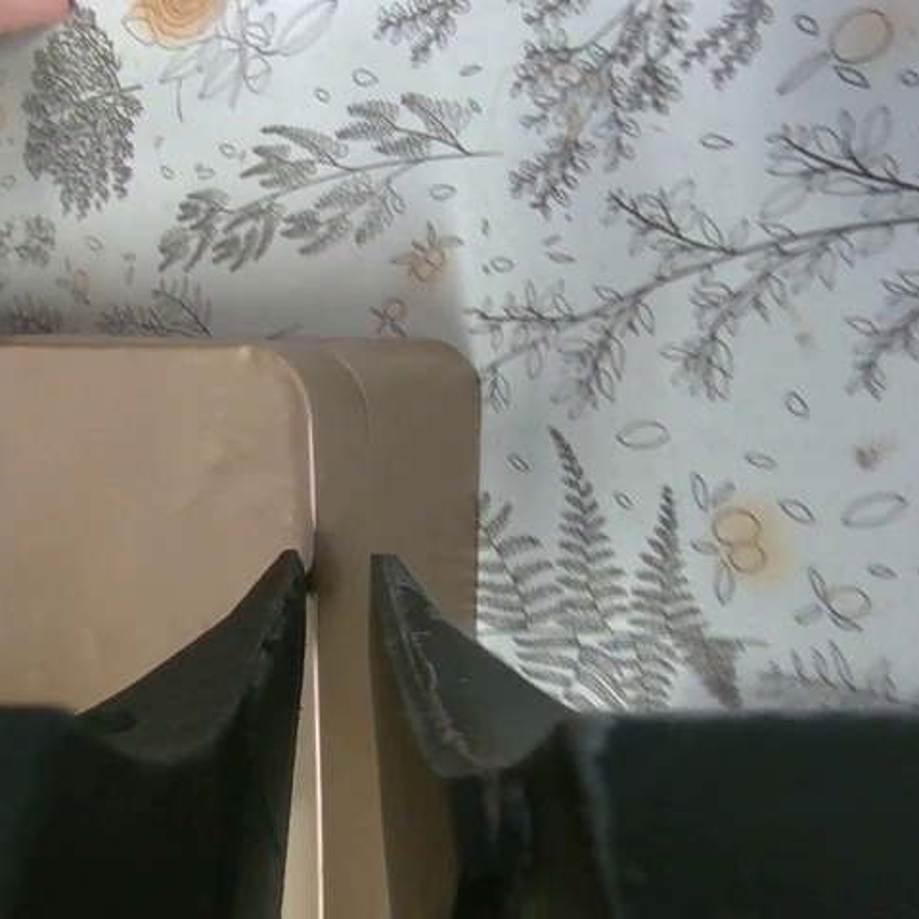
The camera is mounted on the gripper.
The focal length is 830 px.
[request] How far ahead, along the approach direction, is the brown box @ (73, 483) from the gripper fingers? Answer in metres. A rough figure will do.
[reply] Around 0.04 metres forward.
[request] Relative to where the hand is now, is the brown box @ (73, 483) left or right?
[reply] Left, no doubt.
